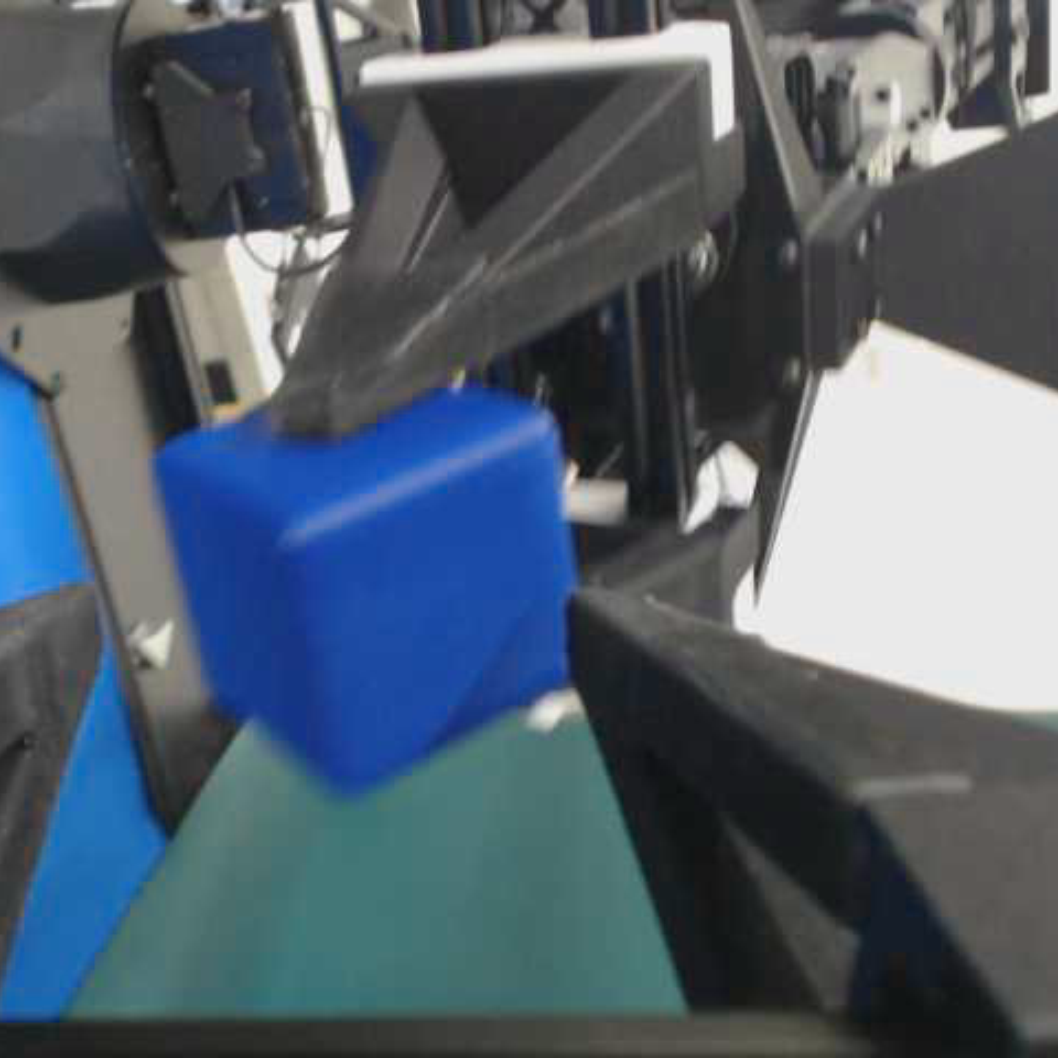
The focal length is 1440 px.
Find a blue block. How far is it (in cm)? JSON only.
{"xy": [380, 574], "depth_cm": 16.6}
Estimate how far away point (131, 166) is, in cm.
56.6
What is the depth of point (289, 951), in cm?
67.1
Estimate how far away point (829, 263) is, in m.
0.27
